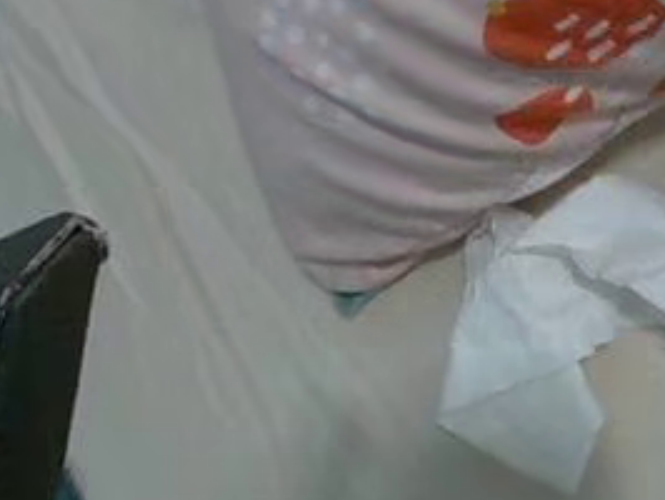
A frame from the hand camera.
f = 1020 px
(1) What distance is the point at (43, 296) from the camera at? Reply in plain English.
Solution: The point at (43, 296) sits 9 cm from the camera.
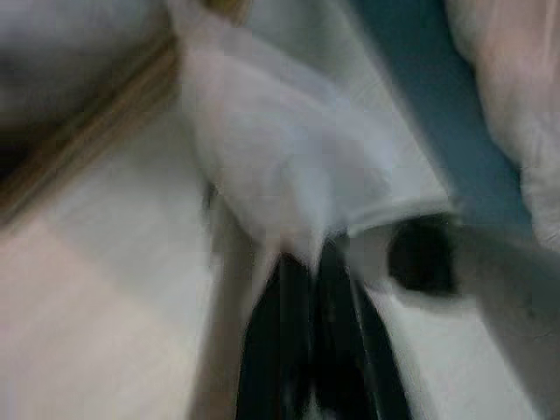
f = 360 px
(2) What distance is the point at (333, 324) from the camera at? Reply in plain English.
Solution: The point at (333, 324) sits 7 cm from the camera.
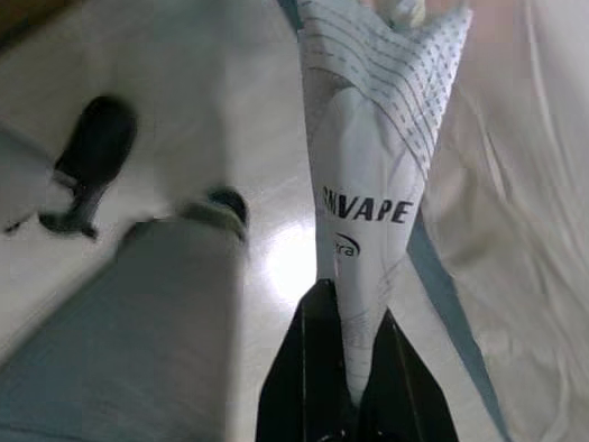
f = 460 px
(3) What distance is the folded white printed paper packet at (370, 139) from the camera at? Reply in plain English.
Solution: The folded white printed paper packet at (370, 139) sits 6 cm from the camera.
